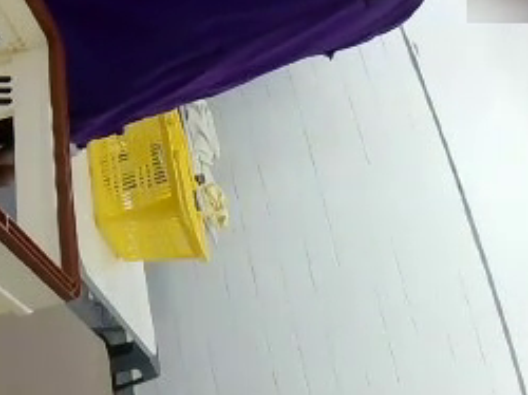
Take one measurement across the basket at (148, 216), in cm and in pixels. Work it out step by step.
True span ≈ 20.8 cm
Edges: (97, 203), (194, 184)
Span in the image = √((194 − 97)² + (203 − 184)²) = 99 px
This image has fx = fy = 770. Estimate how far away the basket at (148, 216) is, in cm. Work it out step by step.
Distance from the camera = focal length × true span ÷ span in the image = 770 × 20.8 ÷ 99 = 161.8 cm
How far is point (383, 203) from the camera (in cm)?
445.8
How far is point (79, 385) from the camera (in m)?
1.170
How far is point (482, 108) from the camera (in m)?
4.445
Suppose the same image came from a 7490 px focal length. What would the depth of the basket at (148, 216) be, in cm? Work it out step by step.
Distance from the camera = focal length × true span ÷ span in the image = 7490 × 20.8 ÷ 99 = 1573.7 cm
